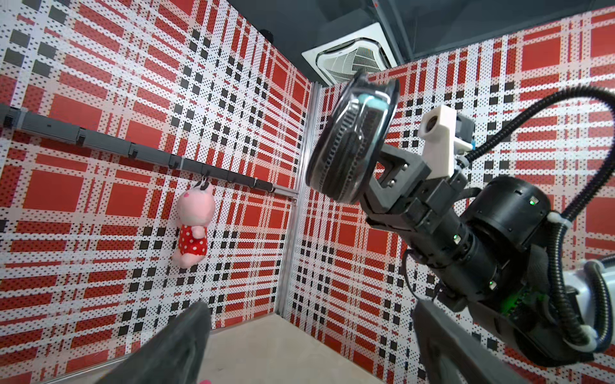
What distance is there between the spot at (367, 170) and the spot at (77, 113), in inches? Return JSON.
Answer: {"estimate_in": 23.8}
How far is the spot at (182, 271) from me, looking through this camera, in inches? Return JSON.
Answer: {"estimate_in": 25.0}
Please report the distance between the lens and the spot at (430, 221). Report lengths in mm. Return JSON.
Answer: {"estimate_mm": 178}
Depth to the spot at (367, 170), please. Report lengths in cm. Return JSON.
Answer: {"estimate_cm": 14.5}
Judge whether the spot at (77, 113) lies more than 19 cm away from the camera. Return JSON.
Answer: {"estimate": true}
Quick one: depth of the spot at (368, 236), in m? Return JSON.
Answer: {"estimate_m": 0.745}
